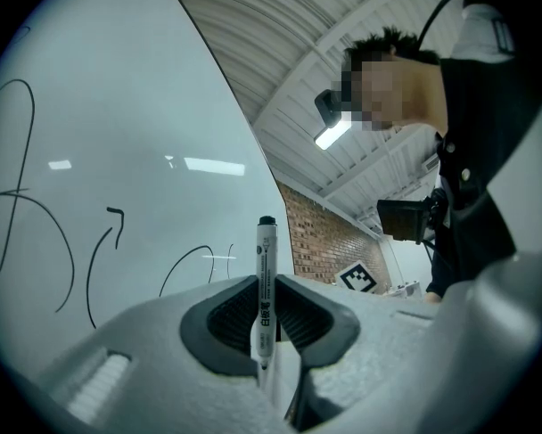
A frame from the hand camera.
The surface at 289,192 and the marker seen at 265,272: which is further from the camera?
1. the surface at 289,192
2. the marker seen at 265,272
1
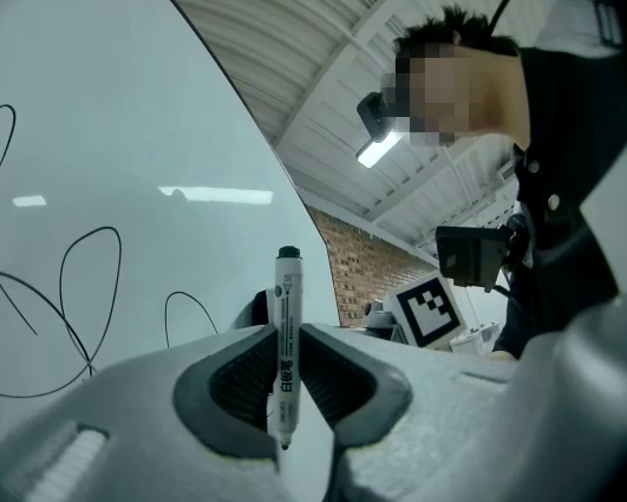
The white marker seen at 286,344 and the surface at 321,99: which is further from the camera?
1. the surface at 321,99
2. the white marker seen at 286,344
1
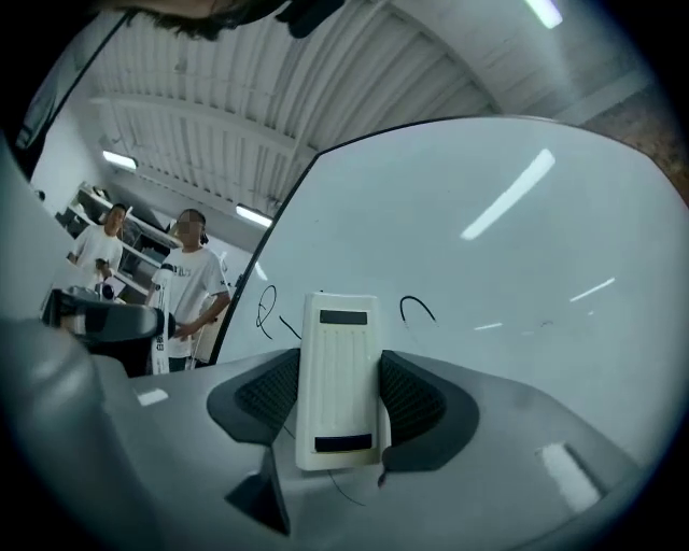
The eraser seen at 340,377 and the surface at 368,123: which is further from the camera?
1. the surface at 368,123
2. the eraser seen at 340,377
1
